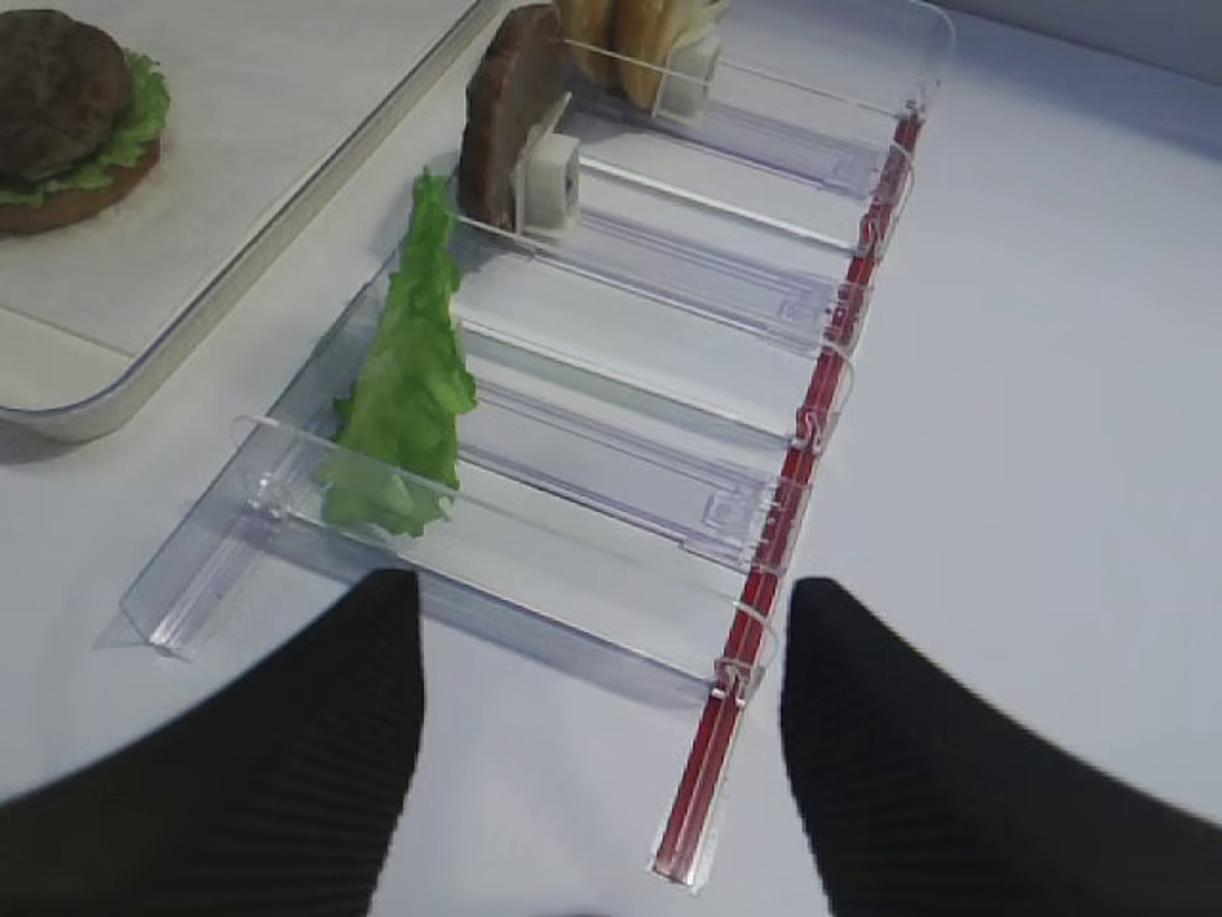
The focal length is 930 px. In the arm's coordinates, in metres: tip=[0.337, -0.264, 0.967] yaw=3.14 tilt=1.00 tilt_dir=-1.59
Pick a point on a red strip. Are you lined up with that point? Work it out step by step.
Red strip: at (676, 860)
Spot straight below the gripper: (594, 875)
Gap right in the picture ≈ 0.024 m
Gap up in the picture ≈ 0.004 m
Picture right, in the arm's axes = (cos(yaw), sin(yaw)) = (cos(3.14), sin(3.14)) = (-1.000, 0.002)
Picture up, in the arm's axes = (-sin(yaw), cos(yaw)) = (-0.002, -1.000)
Move = gap right · picture right + gap up · picture up = 0.024 · (-1.000, 0.002) + 0.004 · (-0.002, -1.000) = (-0.024, -0.004) m
New position = tip + move = (0.337, -0.264) + (-0.024, -0.004) = (0.313, -0.268) m
Length of the move = √((-0.024)² + (-0.004)²) = 0.024 m
Lined up (within 0.02 m)? 0.024 ≥ 0.02, so no
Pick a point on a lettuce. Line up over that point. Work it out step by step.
Lettuce: at (413, 390)
Spot straight below the gripper: (594, 875)
Gap right in the picture ≈ -0.055 m
Gap up in the picture ≈ 0.117 m
Picture right, in the arm's axes = (cos(yaw), sin(yaw)) = (cos(3.14), sin(3.14)) = (-1.000, 0.002)
Picture up, in the arm's axes = (-sin(yaw), cos(yaw)) = (-0.002, -1.000)
Move = gap right · picture right + gap up · picture up = -0.055 · (-1.000, 0.002) + 0.117 · (-0.002, -1.000) = (0.055, -0.117) m
New position = tip + move = (0.337, -0.264) + (0.055, -0.117) = (0.392, -0.381) m
Length of the move = √(0.055² + (-0.117)²) = 0.129 m
Lined up to begin with (within 0.02 m)? 0.129 ≥ 0.02, so no
